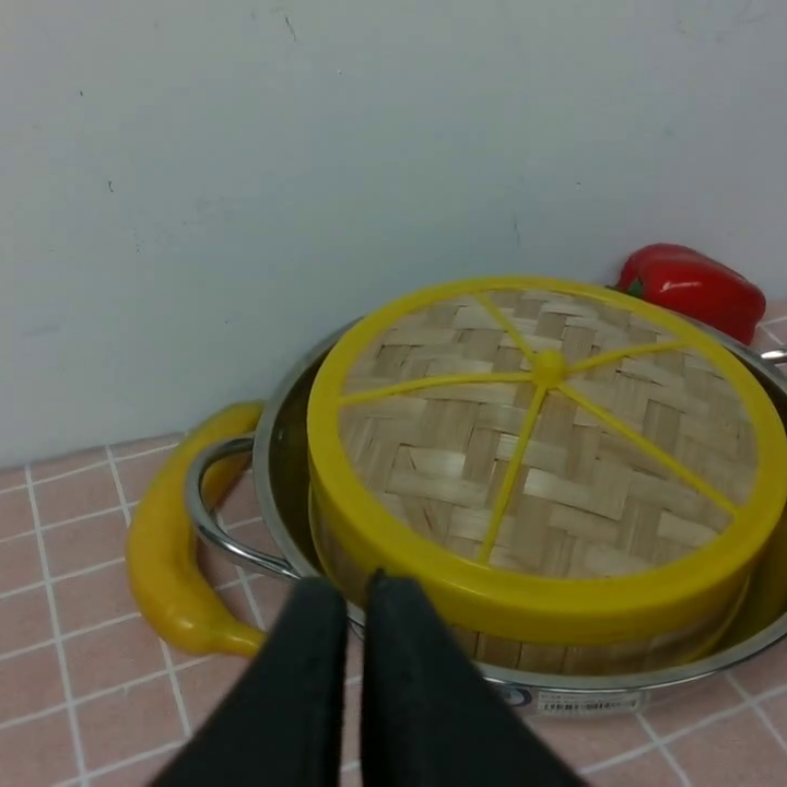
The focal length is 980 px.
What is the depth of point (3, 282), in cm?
49.3
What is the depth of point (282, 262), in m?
0.536
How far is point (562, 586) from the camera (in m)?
0.382
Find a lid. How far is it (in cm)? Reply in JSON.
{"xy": [550, 433], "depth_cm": 41.8}
